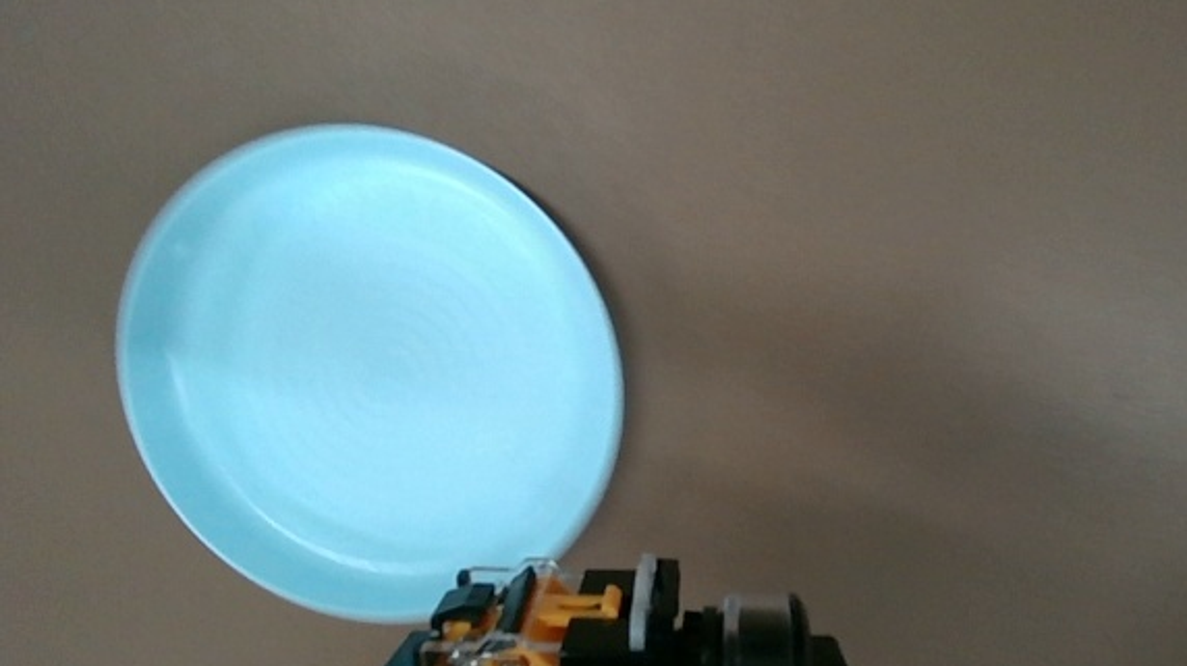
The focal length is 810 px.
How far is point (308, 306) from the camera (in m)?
0.302
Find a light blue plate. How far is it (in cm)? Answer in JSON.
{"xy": [366, 351], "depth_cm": 30.5}
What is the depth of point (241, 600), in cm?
33.4
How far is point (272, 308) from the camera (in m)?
0.302
